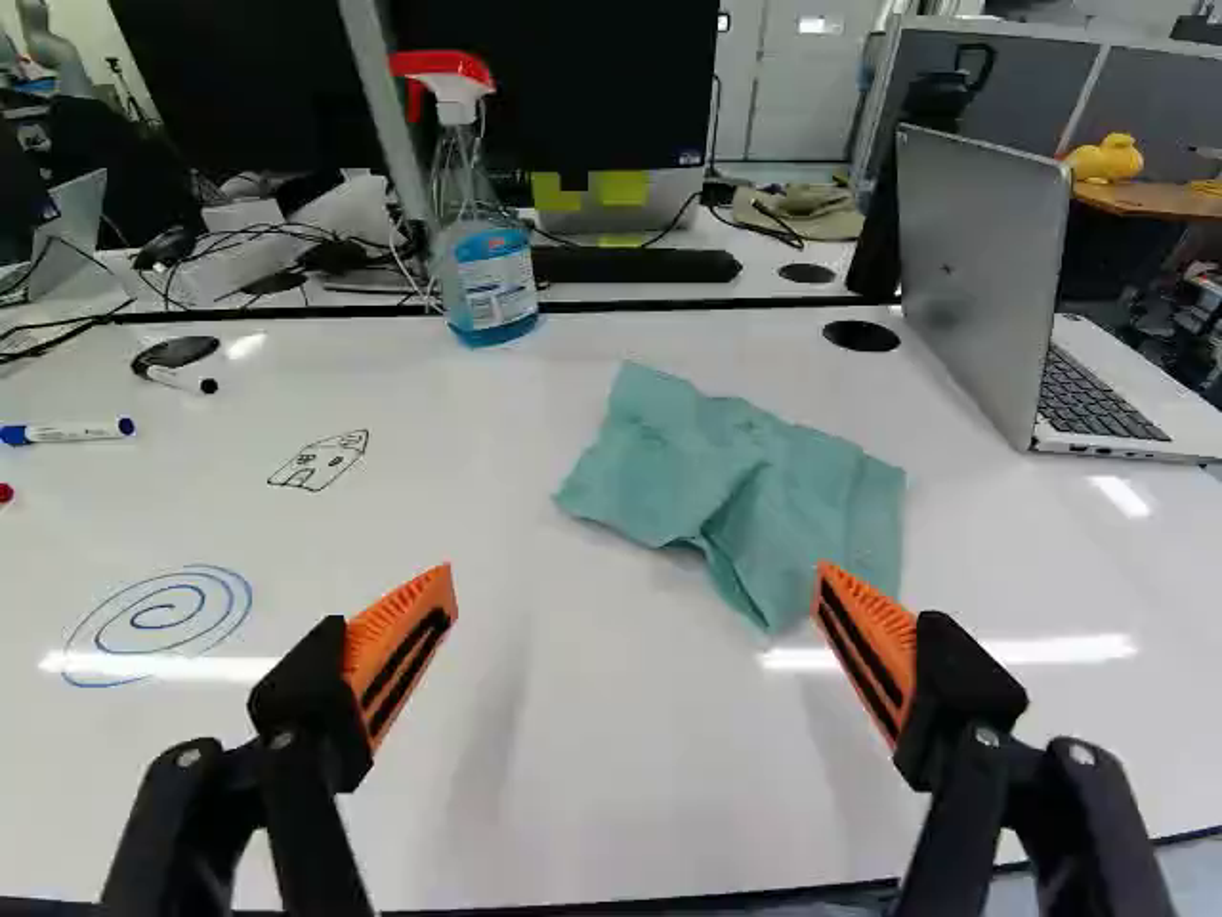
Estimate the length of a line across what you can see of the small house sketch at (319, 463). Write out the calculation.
True span ≈ 7.7 cm
Edges: (288, 488), (361, 430)
Span in pixels = √((361 − 288)² + (488 − 430)²) = 93 px
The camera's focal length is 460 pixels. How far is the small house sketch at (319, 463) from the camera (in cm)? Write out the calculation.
Distance from the camera = focal length × true span ÷ span in pixels = 460 × 7.7 ÷ 93 = 38.1 cm
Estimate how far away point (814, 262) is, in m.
0.769
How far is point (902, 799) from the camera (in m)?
0.200
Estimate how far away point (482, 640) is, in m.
0.258
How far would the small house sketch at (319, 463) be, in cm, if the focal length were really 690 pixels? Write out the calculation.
Distance from the camera = focal length × true span ÷ span in pixels = 690 × 7.7 ÷ 93 = 57.1 cm
